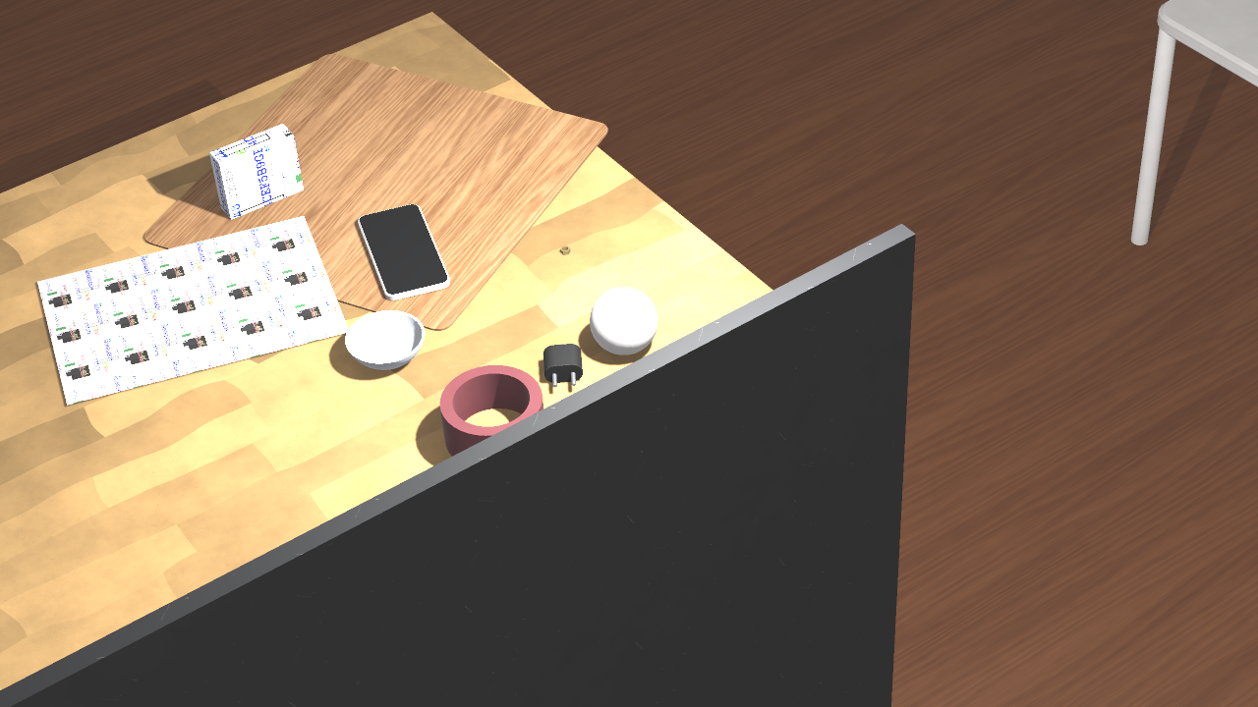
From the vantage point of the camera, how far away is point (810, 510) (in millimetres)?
2281

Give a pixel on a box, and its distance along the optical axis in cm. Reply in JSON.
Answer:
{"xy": [257, 171], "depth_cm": 249.6}

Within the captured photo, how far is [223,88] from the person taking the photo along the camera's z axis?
168.59 inches

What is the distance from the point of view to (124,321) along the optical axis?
239.4cm

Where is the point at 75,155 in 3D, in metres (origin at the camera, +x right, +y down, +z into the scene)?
(-1.017, -0.364, 4.146)

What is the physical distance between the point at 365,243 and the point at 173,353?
250mm

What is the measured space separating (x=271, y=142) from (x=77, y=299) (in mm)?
272

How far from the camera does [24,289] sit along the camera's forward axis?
8.024 feet

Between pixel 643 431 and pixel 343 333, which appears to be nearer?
pixel 643 431

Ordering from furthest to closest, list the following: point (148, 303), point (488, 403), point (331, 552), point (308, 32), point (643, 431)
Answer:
point (308, 32)
point (148, 303)
point (488, 403)
point (643, 431)
point (331, 552)

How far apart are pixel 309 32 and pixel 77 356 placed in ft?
7.052

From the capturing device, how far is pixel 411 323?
234.3cm

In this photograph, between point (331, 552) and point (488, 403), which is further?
point (488, 403)

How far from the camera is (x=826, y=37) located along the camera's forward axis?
4.317 m

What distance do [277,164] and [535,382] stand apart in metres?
0.473

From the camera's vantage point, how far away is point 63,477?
2.227m

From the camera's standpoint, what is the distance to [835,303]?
211.8 centimetres

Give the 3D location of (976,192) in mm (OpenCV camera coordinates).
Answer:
(607, -281, 3945)
